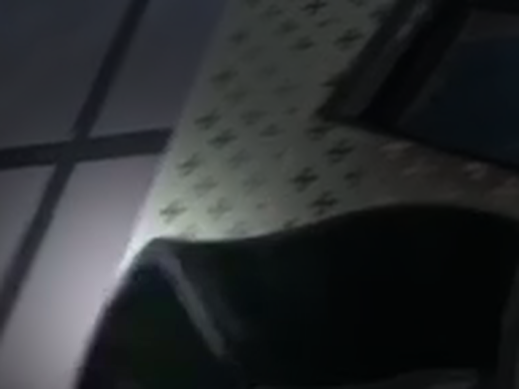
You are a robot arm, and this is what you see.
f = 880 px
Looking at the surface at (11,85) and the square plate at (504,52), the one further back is the surface at (11,85).
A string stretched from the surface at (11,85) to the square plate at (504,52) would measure 90 in.
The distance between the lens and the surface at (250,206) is 9 in.
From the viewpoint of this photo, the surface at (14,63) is 96 in away.
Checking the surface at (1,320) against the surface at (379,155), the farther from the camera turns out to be the surface at (1,320).
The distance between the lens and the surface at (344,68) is 9 in.
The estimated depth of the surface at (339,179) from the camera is 9 in.
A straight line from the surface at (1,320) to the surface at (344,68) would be 65 in long.
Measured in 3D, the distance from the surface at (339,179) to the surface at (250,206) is 1 in.
